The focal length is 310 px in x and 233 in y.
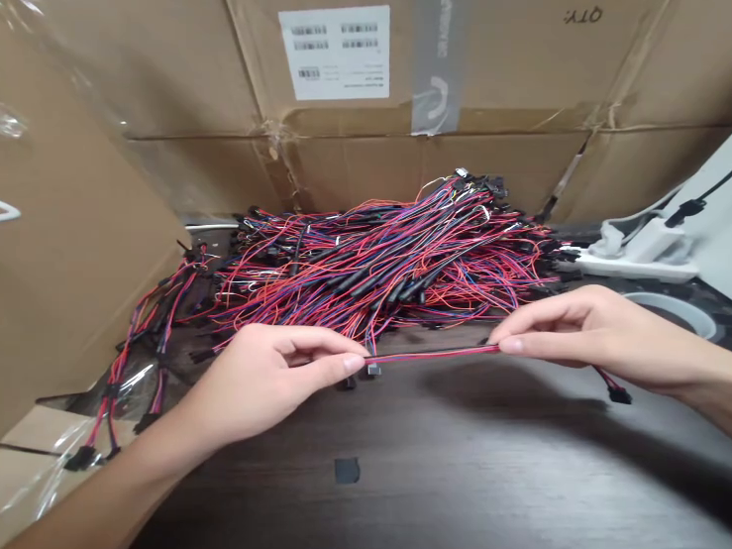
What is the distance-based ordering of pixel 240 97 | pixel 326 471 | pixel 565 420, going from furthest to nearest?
pixel 240 97, pixel 565 420, pixel 326 471

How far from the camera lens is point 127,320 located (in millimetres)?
334

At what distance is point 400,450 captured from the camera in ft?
0.707

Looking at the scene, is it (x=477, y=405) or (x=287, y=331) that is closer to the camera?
(x=287, y=331)

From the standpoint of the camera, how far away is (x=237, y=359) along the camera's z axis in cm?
16.6

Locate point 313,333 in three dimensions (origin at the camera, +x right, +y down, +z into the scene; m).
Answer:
(-0.032, 0.049, 0.188)

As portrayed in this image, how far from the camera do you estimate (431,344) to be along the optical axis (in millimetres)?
305

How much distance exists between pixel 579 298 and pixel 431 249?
0.484 ft

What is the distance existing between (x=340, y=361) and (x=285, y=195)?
1.244 feet

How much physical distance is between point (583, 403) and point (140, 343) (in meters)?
0.426

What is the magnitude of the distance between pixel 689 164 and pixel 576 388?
0.410 metres

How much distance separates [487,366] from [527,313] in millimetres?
111

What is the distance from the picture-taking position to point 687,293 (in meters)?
0.324

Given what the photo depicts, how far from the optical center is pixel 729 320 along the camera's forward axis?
0.293 m

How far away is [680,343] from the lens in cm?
15.6

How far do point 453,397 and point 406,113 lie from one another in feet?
1.267

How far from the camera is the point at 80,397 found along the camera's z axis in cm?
27.2

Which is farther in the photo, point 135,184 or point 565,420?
point 135,184

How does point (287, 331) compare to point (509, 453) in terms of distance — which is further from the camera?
point (509, 453)

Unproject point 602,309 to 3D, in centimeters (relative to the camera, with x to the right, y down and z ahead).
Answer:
(14.0, 2.8, 18.1)

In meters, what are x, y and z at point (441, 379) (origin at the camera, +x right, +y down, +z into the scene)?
(0.069, 0.128, 0.270)

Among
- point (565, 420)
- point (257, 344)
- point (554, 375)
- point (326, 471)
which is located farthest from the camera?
point (554, 375)

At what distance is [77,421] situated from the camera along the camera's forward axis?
0.801 ft
